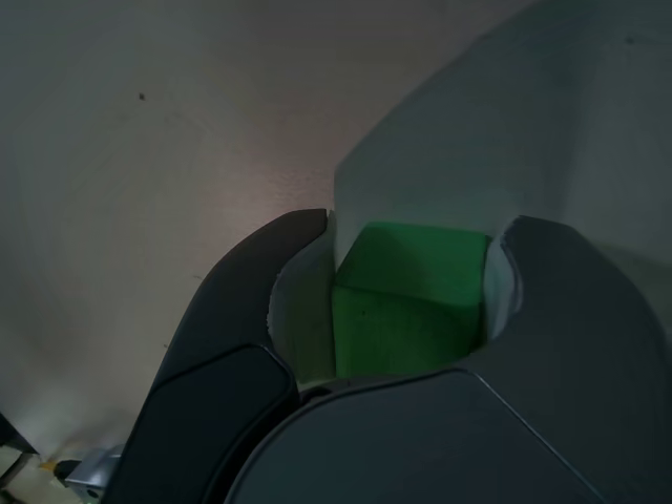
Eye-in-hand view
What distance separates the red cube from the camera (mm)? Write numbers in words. Red cube not visible
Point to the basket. No basket in this image
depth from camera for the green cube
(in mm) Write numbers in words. One hundred one millimetres
